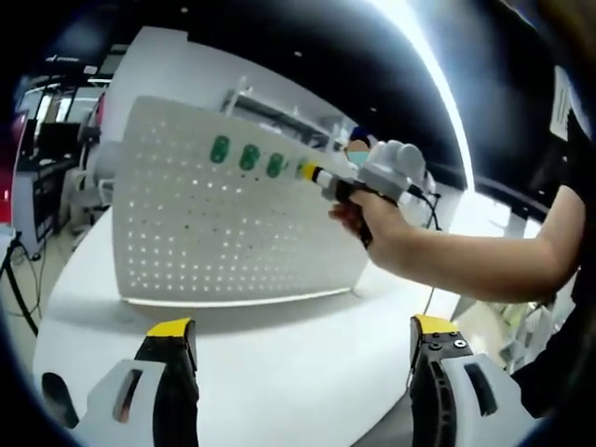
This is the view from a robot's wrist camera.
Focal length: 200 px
[request] Say which is nearer to the lens: the spot at (311, 318) or the spot at (416, 139). Use a full sentence.
[reply] Looking at the spot at (311, 318) and the spot at (416, 139), the camera sits closer to the spot at (311, 318).
[request] Hey, which is nearer the camera, the spot at (450, 147) or the spot at (209, 212)? Use a full sentence.
[reply] Looking at the spot at (450, 147) and the spot at (209, 212), what sits nearer the lens is the spot at (209, 212).
[request] Which is the closer of the two, the spot at (301, 357) or the spot at (262, 377)? Use a full sentence.
[reply] For the spot at (301, 357) versus the spot at (262, 377), closer to the camera is the spot at (262, 377).
[request] Along the viewing direction, how far away is the spot at (199, 293)? Answer in a sentence.
[reply] The camera's distance to the spot at (199, 293) comes out to 13.9 inches.
[request] Distance between the spot at (416, 139) and the spot at (301, 357) please
Use a full sentence.
[reply] A straight line from the spot at (416, 139) to the spot at (301, 357) would be 176.9 inches long.
[request] Tell me how far it is between the spot at (450, 147) and the spot at (199, 293). Use a full sentence.
[reply] The direct distance between the spot at (450, 147) and the spot at (199, 293) works out to 185.1 inches.
